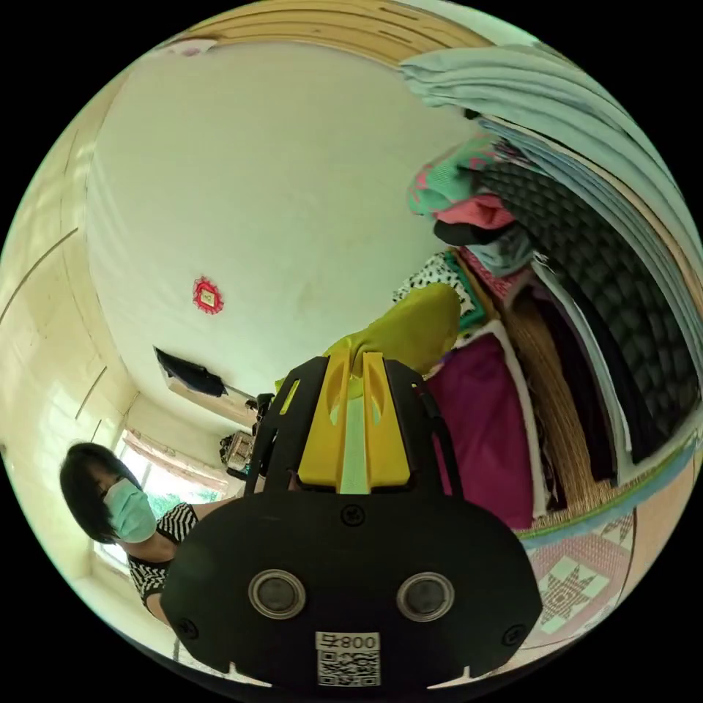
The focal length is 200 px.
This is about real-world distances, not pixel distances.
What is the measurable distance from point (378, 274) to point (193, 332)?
4.666ft

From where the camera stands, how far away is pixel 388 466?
0.063 meters

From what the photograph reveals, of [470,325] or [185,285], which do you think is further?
[185,285]

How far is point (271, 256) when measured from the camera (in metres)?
0.883

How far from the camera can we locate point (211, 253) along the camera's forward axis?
862 mm

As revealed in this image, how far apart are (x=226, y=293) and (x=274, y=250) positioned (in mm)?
437

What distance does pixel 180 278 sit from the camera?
95.7 centimetres

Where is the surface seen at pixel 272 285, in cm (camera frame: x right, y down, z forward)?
(-43.3, -37.4, 100.2)

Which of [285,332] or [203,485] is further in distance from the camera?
[203,485]

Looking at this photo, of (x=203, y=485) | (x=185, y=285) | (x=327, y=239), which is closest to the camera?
(x=327, y=239)

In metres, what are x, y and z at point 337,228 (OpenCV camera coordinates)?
(-0.066, -0.543, 0.775)

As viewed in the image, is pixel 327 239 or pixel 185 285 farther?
pixel 185 285

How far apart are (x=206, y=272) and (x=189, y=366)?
1103 mm

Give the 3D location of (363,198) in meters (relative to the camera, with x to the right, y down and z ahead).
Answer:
(0.040, -0.626, 0.674)

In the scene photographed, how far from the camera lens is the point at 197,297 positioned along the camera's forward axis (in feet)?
3.500

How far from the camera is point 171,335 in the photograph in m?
1.318

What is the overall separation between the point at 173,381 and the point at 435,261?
3.122 meters

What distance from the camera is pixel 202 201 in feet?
2.136

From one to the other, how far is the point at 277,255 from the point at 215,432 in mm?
3360

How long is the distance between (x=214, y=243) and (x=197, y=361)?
1188 millimetres

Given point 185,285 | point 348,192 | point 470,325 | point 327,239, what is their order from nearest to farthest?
1. point 470,325
2. point 348,192
3. point 327,239
4. point 185,285

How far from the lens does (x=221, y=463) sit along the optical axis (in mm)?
2723

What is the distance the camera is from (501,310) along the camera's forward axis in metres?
0.462
